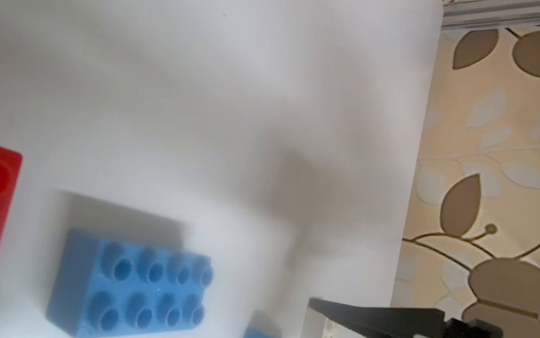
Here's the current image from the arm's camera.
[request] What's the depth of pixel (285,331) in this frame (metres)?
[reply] 0.290
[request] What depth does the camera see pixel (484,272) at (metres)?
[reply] 0.658
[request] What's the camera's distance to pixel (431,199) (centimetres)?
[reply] 71.6
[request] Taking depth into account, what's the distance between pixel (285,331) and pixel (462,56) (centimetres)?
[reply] 64.5
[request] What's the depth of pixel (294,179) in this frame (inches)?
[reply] 10.8
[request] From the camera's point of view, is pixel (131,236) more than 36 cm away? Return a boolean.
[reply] False
